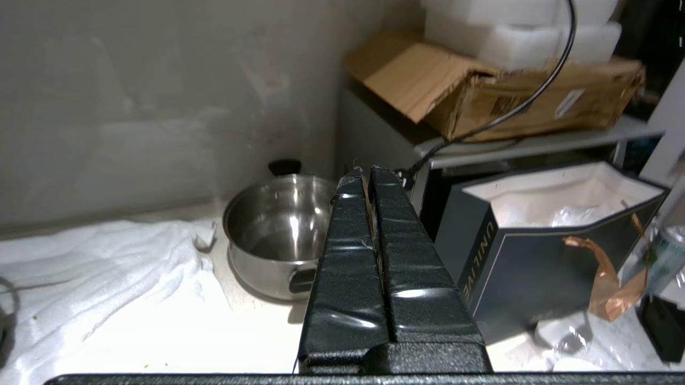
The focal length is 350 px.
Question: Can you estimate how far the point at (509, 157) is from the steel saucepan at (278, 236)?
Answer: My estimate is 17.5 inches.

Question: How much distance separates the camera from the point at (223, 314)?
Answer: It's 22.1 inches away.

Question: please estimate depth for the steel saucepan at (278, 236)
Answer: Depth: 27.5 inches.

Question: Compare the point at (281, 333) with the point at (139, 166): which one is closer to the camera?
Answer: That would be the point at (281, 333).

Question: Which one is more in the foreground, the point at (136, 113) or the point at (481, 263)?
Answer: the point at (481, 263)

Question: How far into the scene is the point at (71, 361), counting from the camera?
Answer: Somewhere near 18.4 inches.

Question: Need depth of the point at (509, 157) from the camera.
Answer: It's roughly 19.4 inches from the lens.

